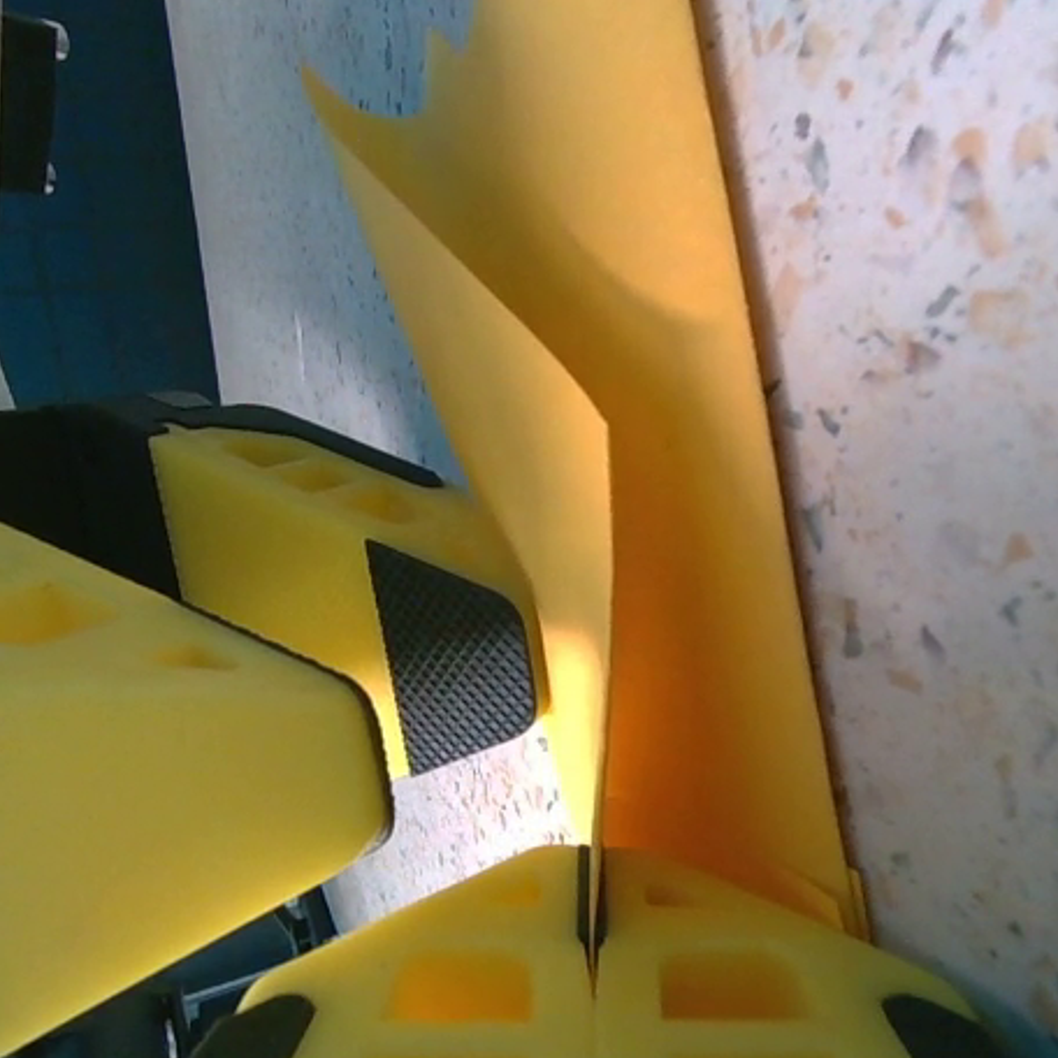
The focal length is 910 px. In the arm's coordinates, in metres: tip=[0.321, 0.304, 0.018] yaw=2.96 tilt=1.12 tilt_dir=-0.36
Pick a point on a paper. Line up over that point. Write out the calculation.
Paper: at (558, 179)
Going straight down, the gripper lands at: (596, 896)
Error right in the image ≈ -0.019 m
Error up in the image ≈ 0.071 m
Image right, in the arm's axes = (cos(yaw), sin(yaw)) = (cos(2.96), sin(2.96)) = (-0.984, 0.181)
Image up, in the arm's axes = (-sin(yaw), cos(yaw)) = (-0.181, -0.984)
Move = error right * image right + error up * image up = -0.019 * (-0.984, 0.181) + 0.071 * (-0.181, -0.984) = (0.006, -0.073) m
Target = tip + move = (0.321, 0.304) + (0.006, -0.073) = (0.327, 0.231) m
Distance to move = sqrt(0.006^2 + (-0.073)^2) = 0.073 m
Lined up before the move (within 0.02 m)? 0.073 >= 0.02, so no
